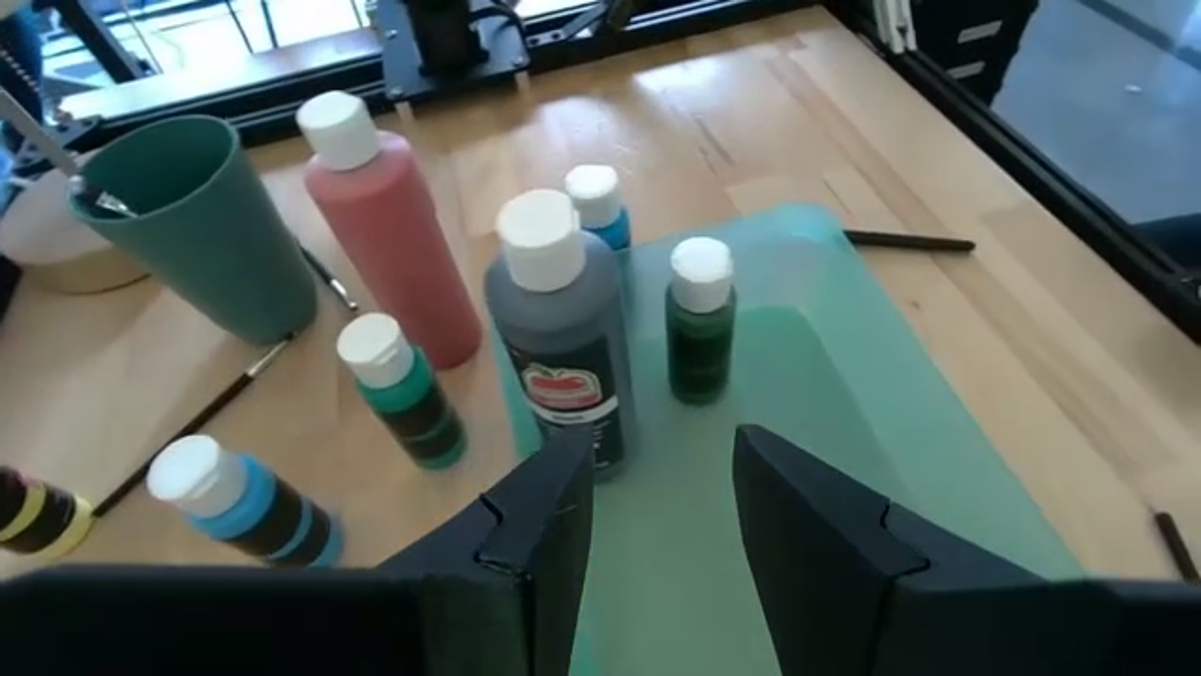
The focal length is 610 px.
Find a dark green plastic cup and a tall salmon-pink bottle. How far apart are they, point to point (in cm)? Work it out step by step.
Dark green plastic cup: at (190, 216), depth ~ 29.9 cm
Tall salmon-pink bottle: at (385, 226), depth ~ 27.7 cm
Gap across the image ~ 10.6 cm
Depth gap = 29.9 - 27.7 = 2.2 cm
Distance = sqrt(gap across the image**2 + depth gap**2) = sqrt(10.6**2 + 2.2**2) = 10.8 cm
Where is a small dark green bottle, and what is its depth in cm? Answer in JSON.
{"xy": [699, 325], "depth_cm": 28.0}
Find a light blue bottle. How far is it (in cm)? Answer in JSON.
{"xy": [246, 507], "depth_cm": 24.6}
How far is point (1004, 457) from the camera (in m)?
0.302
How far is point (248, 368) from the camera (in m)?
0.380
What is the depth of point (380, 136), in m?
0.275
